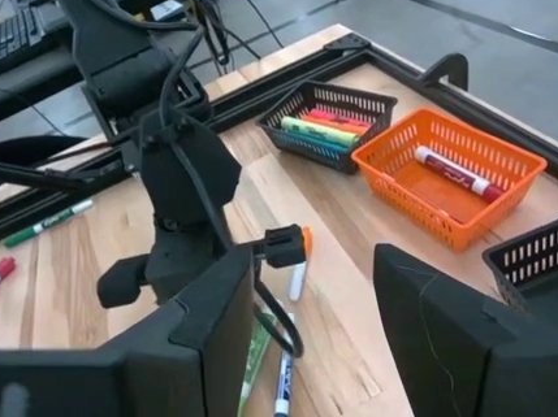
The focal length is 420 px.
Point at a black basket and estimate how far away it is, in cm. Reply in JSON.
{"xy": [363, 105], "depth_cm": 55.7}
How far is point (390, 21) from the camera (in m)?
2.66
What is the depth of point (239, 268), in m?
0.09
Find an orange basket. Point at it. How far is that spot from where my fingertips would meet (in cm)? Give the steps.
Where the fingertips would meet: pixel (313, 256), depth ≈ 10.9 cm
Orange basket: pixel (461, 148), depth ≈ 46.1 cm
Forward = object depth - fingertip depth = 46.1 - 10.9 = 35.2 cm
Right of the fingertips ≈ 19.6 cm
Down from the fingertips ≈ -5.8 cm
Distance = √(forward² + right² + down²) = √(35.2² + 19.6² + (-5.8)²) = 40.7 cm
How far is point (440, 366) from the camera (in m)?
0.07
